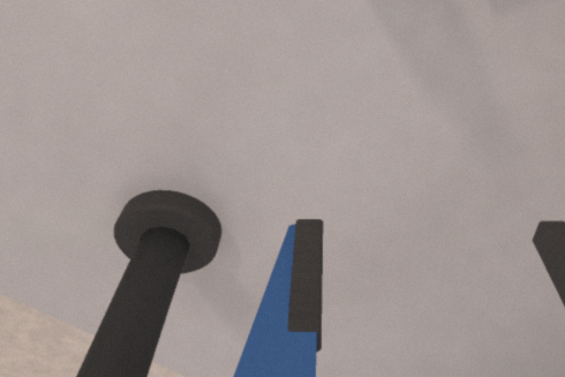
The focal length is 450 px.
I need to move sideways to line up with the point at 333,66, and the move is 0.021 m to the left.
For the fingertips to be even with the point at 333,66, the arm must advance 0.216 m.
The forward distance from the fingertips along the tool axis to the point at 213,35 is 0.217 m.
